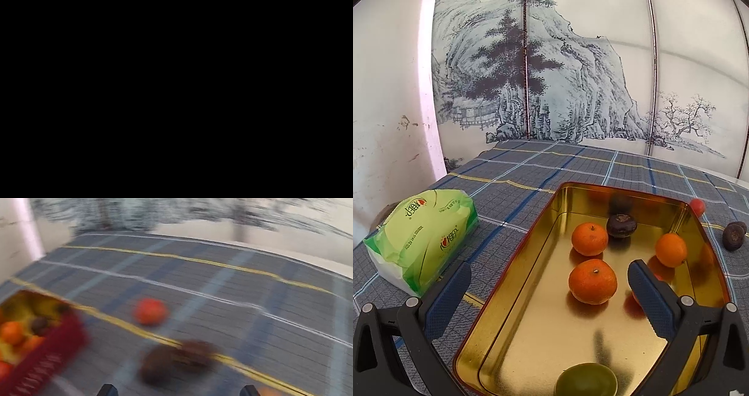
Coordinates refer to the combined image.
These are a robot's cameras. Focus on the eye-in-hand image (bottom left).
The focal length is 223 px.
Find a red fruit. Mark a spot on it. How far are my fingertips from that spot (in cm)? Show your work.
Where the fingertips would meet: at (179, 390), depth ≈ 12.9 cm
Red fruit: at (150, 311), depth ≈ 26.4 cm
Forward = object depth - fingertip depth = 26.4 - 12.9 = 13.5 cm
Right of the fingertips ≈ -3.3 cm
Down from the fingertips ≈ -5.9 cm
Straight-line distance = √(forward² + right² + down²) = √(13.5² + (-3.3)² + (-5.9)²) = 15.1 cm
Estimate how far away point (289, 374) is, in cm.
20.1
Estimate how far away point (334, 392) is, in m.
0.18
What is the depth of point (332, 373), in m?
0.19
